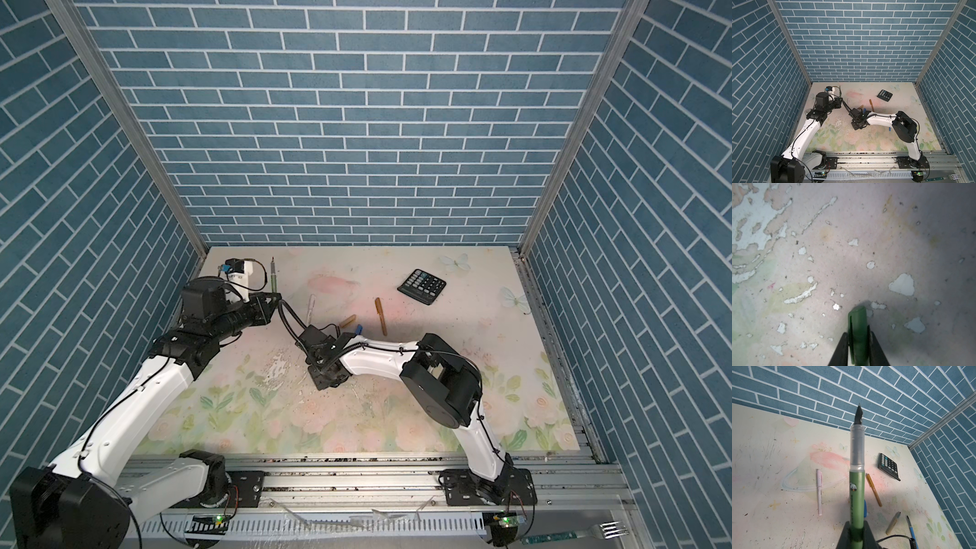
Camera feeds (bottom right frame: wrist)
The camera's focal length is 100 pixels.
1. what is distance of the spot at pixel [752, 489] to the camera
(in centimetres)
Looks like 26.2 cm.
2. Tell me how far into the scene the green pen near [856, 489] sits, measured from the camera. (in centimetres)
Roughly 7.3 cm.
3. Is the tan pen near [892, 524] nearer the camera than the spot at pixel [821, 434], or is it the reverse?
The tan pen near [892, 524], it seems.
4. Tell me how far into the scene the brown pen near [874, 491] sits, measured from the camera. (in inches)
Roughly 16.8 in from the viewpoint.
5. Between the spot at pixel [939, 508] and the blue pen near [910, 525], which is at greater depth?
The spot at pixel [939, 508] is farther.
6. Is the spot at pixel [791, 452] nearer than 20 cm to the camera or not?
no
